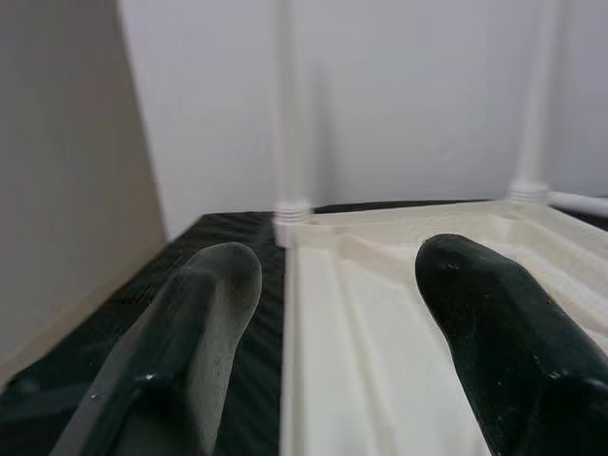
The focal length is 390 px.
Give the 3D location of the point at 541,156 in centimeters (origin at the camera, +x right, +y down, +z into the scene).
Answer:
(30.4, -9.2, 50.0)

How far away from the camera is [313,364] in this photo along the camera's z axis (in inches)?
11.30

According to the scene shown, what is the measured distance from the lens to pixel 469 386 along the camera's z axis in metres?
0.079

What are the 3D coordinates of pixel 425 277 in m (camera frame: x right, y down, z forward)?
(0.029, 0.013, 0.097)

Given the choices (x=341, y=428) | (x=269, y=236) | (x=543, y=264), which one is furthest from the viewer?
(x=269, y=236)

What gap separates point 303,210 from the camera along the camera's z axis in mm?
501

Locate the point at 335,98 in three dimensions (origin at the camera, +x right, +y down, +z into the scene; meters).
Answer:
(0.042, -0.203, 0.609)

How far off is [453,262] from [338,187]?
1.909 ft

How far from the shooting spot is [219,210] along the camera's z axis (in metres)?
0.704

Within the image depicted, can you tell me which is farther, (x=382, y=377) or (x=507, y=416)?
(x=382, y=377)

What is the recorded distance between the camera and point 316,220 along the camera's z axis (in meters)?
0.517

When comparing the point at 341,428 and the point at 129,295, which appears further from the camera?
the point at 129,295

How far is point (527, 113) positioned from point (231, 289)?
529 mm

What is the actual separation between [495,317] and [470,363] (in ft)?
0.052

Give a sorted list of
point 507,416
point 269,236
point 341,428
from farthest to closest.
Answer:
point 269,236 → point 341,428 → point 507,416

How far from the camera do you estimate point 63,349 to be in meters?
0.349

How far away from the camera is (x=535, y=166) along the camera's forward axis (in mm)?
506

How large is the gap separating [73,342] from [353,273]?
284 millimetres

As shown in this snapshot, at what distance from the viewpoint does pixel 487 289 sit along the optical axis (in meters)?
0.072

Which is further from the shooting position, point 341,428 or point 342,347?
point 342,347

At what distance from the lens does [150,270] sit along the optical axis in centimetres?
49.4

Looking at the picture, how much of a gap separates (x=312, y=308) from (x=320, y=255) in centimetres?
11.4
